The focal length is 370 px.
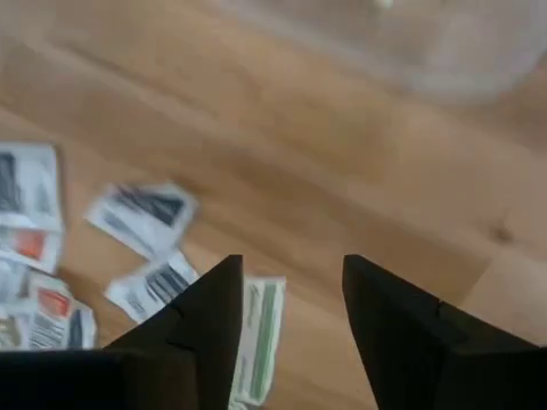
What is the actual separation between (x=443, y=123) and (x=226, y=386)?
159mm

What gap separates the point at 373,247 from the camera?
200mm

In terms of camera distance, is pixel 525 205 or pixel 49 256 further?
pixel 49 256

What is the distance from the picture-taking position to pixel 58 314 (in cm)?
22.5

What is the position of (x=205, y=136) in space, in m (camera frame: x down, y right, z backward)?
(-0.036, -0.035, -0.193)

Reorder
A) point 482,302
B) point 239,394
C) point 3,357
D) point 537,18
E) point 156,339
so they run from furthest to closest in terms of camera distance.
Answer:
point 239,394 → point 482,302 → point 537,18 → point 156,339 → point 3,357

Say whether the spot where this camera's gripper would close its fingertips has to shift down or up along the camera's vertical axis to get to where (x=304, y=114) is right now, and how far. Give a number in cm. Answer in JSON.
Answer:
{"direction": "up", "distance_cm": 6.4}

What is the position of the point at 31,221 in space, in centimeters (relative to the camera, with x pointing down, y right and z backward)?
(1.0, -14.1, -21.1)

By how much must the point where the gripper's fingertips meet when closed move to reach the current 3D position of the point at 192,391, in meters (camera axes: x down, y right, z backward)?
(0.009, -0.020, 0.054)

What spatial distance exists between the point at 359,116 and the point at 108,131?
0.431 feet

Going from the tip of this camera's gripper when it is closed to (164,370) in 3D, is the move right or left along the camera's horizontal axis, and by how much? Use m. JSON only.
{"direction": "left", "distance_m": 0.021}

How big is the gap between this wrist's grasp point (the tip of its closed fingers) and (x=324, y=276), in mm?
101

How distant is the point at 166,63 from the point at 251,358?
0.566 feet

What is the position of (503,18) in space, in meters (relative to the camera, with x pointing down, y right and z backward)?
(-0.085, 0.105, -0.171)

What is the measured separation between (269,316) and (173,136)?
11.4 cm

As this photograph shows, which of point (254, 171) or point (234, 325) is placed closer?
point (234, 325)

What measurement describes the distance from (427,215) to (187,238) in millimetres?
130

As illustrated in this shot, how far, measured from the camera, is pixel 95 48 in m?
0.19

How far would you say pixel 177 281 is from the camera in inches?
8.43

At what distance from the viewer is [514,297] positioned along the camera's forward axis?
20.0cm

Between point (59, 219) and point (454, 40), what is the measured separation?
22.6cm

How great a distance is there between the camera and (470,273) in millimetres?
199

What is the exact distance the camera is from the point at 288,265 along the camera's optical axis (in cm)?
20.7

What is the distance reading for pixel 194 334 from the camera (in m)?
0.06

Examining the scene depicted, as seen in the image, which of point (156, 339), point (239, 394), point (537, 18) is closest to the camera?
point (156, 339)

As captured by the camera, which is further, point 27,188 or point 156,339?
point 27,188

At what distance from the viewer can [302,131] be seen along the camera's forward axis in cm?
18.9
